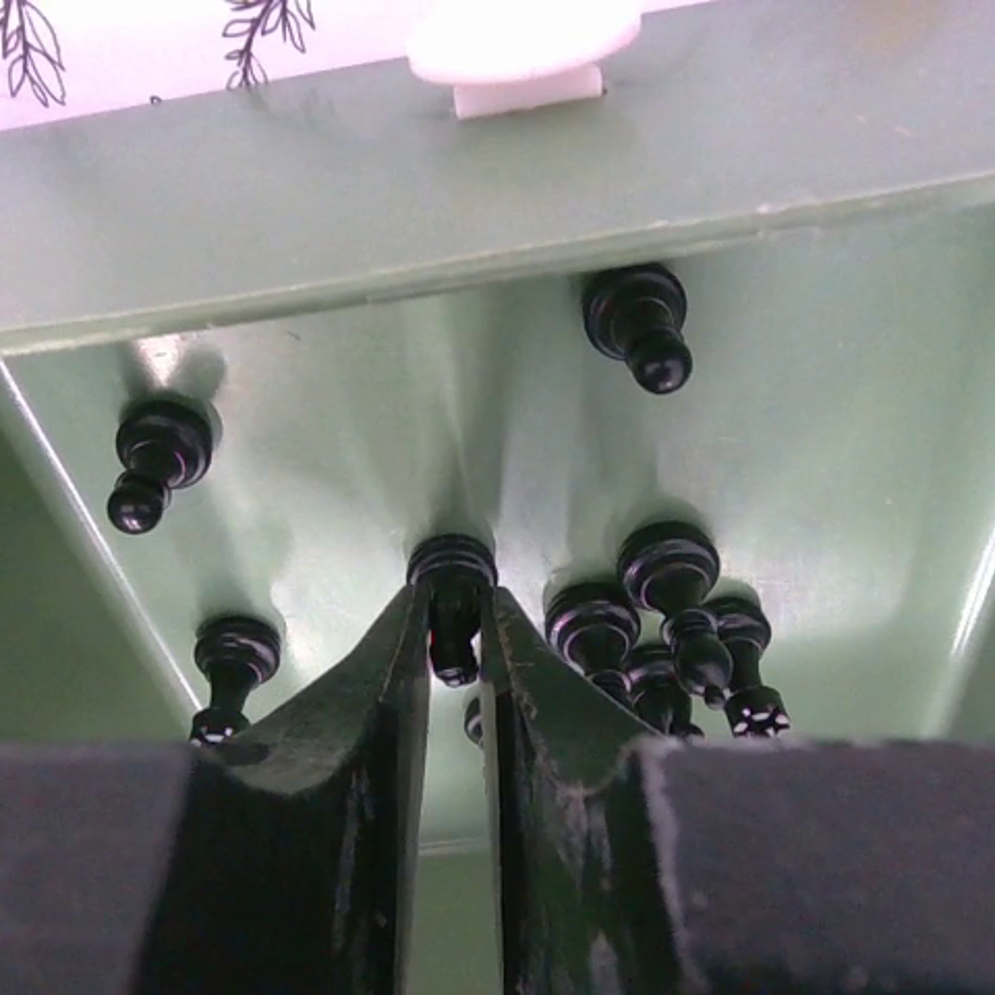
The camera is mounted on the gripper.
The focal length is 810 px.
Measured across, the black pawn @ (x=164, y=436) comes to 13mm.
Relative to the camera, the black pawn @ (x=164, y=436) sits at a depth of 132mm.
